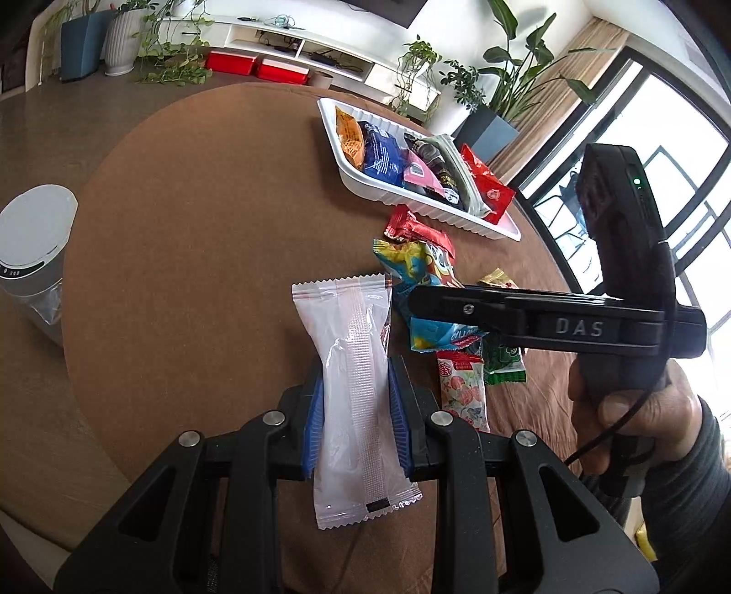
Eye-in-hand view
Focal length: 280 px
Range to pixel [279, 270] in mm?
167 millimetres.
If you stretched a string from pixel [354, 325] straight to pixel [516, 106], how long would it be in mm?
2442 millimetres.
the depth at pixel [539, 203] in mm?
2210 millimetres.
